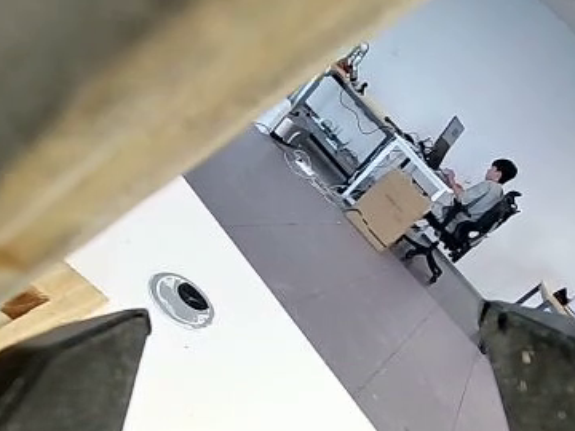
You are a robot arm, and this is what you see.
How much deeper does the surface at (222, 332) sit in the image than the surface at (491, 339) (metres)? No need to be exact.

About 0.27 metres.

How much deeper does the surface at (176, 344) sit in the image than the surface at (111, 390) (metres)? No need to be exact.

About 0.24 metres.

What's the distance from my viewpoint to the surface at (13, 377) (metres)? No need to be exact.

Its depth is about 0.07 metres.

What's the distance from my viewpoint to the surface at (18, 367) (metres)? No need to be exact.

About 0.07 metres.

